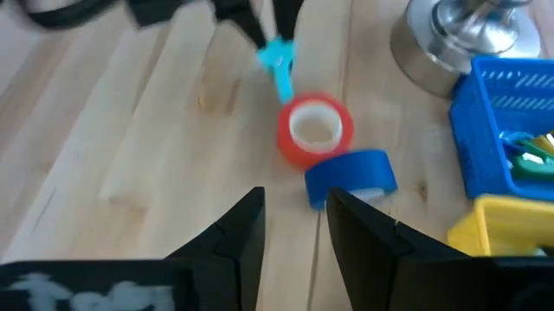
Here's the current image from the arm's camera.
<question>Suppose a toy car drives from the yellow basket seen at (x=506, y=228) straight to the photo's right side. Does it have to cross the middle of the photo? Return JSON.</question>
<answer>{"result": "no"}</answer>
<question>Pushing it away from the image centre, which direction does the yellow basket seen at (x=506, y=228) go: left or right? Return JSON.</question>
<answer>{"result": "right"}</answer>
